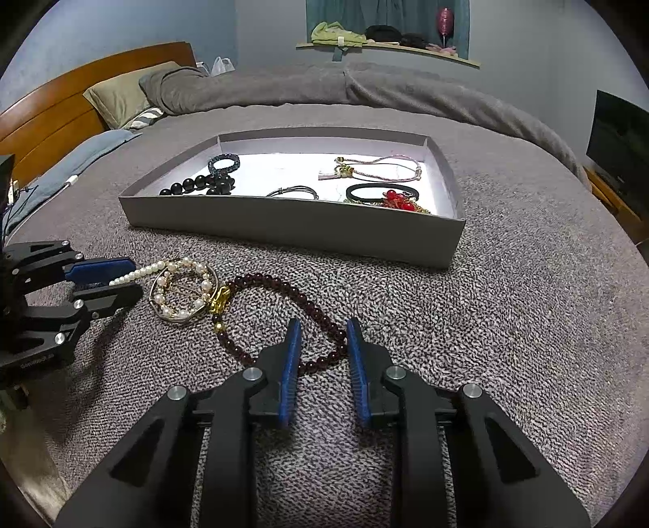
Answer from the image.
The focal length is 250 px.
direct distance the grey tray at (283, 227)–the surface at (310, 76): 786 mm.
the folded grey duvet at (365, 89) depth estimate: 587 mm.
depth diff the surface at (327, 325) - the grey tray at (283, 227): -28 mm.
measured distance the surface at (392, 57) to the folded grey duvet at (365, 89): 1654 mm.
